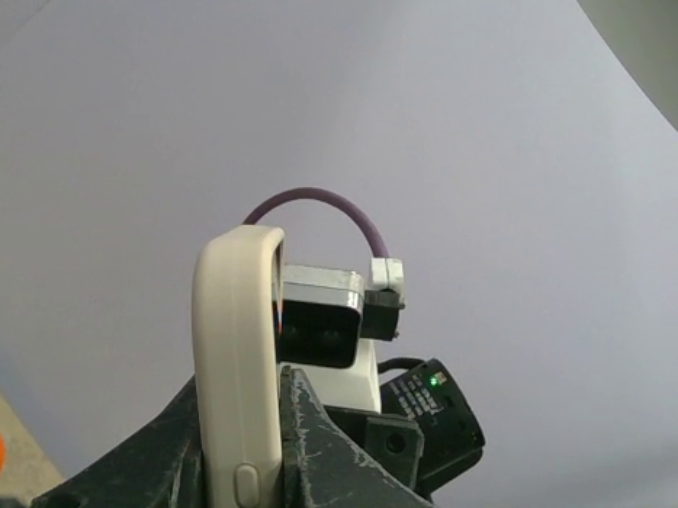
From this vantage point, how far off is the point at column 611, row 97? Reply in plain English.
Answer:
It's 82.3 cm away.
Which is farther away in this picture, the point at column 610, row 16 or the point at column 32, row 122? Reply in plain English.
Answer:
The point at column 610, row 16.
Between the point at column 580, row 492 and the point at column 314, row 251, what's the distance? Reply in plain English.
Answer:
Looks like 46.0 cm.
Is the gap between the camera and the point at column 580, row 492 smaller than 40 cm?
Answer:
no
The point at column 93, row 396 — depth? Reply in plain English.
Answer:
I'd estimate 81.1 cm.
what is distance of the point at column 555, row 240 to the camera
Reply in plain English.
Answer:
I'd estimate 81.8 cm.
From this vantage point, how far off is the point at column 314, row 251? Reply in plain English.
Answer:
That's 81.0 cm.
